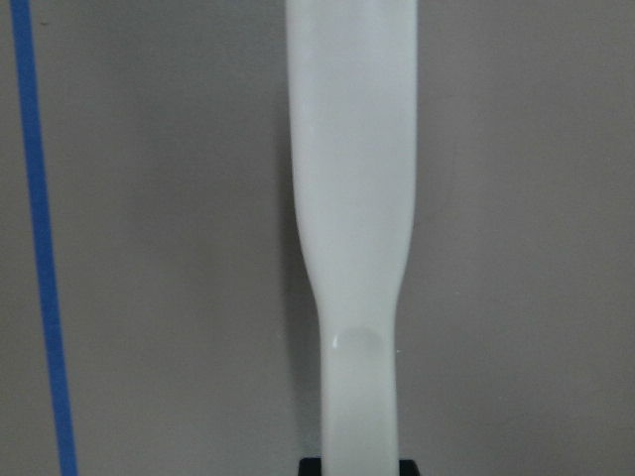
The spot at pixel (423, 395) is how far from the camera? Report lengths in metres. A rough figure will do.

0.28 m

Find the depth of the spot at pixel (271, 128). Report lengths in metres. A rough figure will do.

0.26 m

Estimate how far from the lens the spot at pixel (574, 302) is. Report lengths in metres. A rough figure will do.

0.28 m

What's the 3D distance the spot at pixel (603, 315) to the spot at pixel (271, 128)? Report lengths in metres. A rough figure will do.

0.23 m

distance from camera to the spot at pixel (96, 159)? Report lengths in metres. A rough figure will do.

0.25 m

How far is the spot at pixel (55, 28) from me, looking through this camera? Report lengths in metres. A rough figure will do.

0.24 m

